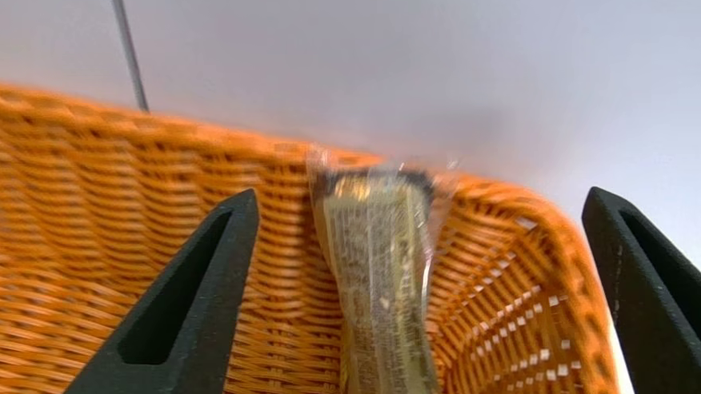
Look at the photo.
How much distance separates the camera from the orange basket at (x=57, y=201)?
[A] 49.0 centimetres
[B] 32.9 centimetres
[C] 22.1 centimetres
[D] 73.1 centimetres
C
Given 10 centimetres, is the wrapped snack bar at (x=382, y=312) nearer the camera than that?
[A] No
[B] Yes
A
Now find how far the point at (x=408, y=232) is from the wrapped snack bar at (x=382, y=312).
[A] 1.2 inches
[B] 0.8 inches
A
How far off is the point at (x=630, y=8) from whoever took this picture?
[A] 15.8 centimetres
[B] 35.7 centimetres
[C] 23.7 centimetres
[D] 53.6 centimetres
A
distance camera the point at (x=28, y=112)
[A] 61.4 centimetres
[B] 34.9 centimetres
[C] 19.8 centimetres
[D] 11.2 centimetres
C
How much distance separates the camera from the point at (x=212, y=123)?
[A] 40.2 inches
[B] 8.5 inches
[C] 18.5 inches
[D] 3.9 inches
B
